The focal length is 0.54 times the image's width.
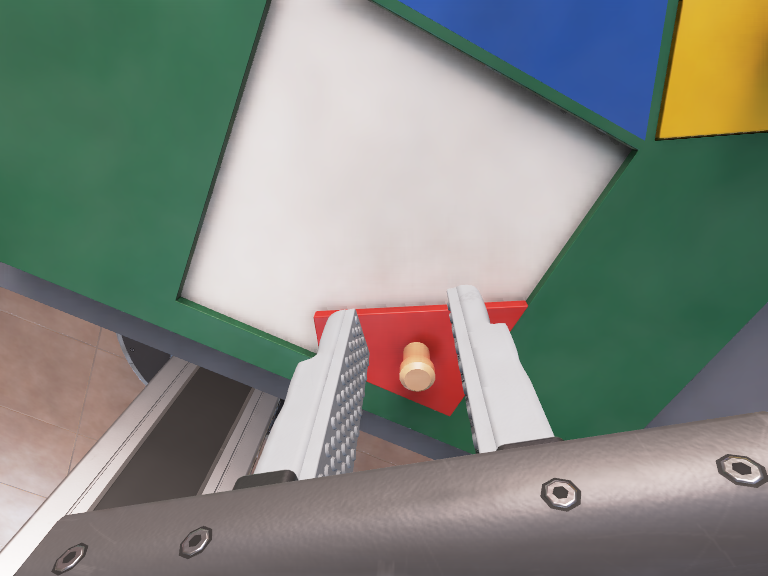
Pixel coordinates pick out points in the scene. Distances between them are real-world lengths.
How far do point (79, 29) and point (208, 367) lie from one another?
0.503ft

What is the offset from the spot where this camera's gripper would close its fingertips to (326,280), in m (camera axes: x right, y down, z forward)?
(-0.033, -0.016, 0.037)

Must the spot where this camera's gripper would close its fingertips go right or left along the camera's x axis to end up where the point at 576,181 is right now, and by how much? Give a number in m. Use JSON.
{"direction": "right", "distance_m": 0.067}

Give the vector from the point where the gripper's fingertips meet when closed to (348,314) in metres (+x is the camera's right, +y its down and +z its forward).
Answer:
(-0.020, -0.003, -0.006)

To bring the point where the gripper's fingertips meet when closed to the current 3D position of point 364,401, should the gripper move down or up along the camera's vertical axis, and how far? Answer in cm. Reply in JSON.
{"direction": "down", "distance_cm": 4.3}

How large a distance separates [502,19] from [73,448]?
1.598m

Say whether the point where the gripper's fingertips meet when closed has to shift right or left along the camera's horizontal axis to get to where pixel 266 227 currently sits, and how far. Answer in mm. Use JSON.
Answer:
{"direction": "left", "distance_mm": 57}

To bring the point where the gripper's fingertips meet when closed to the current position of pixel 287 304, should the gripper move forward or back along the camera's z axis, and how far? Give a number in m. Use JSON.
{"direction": "forward", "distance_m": 0.043}

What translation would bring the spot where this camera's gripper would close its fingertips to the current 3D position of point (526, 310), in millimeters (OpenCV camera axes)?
(54, -2, 33)

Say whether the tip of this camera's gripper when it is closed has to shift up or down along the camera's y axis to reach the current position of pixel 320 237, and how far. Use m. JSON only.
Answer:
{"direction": "up", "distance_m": 0.034}

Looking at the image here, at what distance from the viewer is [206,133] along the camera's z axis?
6.31 inches

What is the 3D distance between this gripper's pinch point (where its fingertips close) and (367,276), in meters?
0.042

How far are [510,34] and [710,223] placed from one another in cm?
10.6

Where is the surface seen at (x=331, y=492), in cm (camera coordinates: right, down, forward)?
(-0.8, 3.0, 6.3)

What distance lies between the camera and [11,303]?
107.8 cm

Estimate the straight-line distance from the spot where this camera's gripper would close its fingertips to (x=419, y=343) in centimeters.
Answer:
4.3

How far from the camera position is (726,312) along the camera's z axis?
0.182 meters

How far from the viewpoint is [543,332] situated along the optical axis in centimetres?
18.9

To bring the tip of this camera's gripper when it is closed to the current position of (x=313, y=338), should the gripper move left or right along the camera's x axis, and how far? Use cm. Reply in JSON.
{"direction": "left", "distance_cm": 4.1}

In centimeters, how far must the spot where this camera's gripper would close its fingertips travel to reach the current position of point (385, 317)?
3.7
